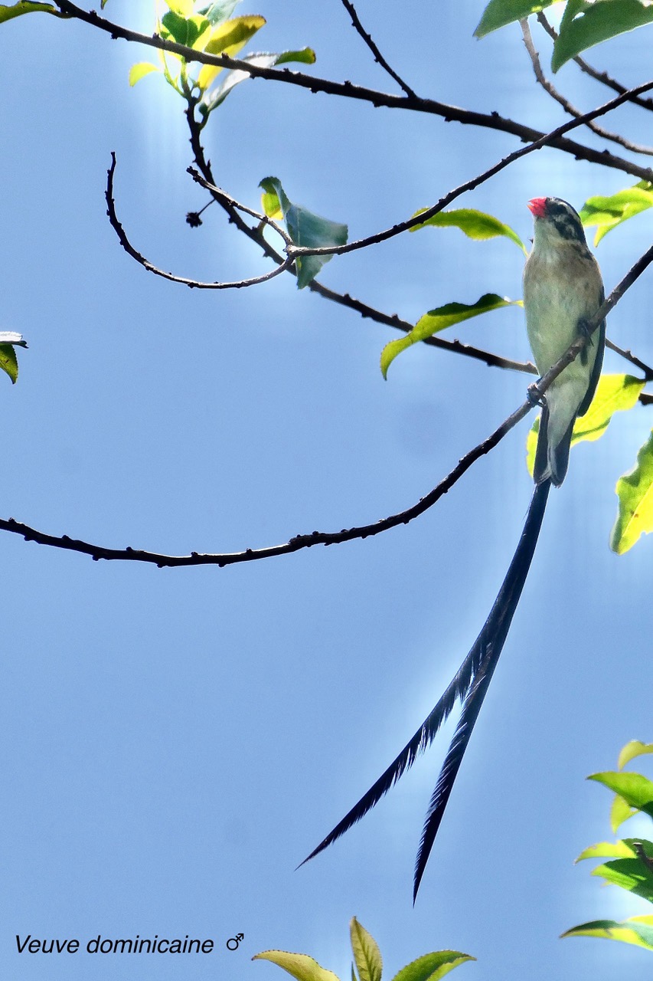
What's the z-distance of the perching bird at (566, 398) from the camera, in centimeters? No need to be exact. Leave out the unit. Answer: 60
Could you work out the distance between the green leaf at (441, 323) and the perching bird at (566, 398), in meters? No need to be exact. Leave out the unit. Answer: 0.13
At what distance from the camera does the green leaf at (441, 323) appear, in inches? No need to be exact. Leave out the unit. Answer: 19
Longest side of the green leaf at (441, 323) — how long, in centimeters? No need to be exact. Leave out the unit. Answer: 6
